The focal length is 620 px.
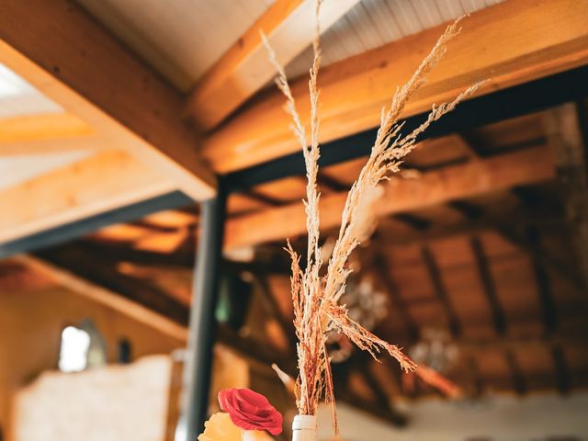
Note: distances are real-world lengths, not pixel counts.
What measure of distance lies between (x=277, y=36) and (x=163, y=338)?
5.77m

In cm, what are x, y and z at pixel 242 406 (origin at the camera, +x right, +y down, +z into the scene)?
(-11, 39, 128)

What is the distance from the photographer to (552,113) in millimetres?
3355

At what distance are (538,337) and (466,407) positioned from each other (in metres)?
2.09

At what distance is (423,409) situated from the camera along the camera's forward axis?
9453 mm

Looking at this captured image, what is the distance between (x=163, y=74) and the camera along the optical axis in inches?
122

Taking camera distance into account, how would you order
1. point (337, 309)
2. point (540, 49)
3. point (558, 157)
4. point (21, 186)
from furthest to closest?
point (21, 186)
point (558, 157)
point (540, 49)
point (337, 309)

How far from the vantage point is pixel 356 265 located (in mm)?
5828

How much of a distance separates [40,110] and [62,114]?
13cm

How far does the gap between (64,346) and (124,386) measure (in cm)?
122

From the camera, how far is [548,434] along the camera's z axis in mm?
8430

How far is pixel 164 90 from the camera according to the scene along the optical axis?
311 centimetres

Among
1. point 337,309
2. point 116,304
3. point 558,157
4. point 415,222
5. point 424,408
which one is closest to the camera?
point 337,309

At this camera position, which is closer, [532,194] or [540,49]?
[540,49]

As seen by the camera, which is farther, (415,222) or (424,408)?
(424,408)

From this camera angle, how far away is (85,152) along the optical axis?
3.85 metres

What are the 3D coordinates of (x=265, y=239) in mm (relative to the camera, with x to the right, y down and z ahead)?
(-243, 158, 5168)

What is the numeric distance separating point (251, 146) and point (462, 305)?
5764 mm

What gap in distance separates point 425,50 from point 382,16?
0.23 meters

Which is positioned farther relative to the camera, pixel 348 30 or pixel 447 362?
pixel 447 362

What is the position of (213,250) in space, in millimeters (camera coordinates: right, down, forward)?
(-438, 163, 3357)

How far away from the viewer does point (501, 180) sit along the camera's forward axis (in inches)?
172

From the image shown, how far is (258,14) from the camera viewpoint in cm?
264
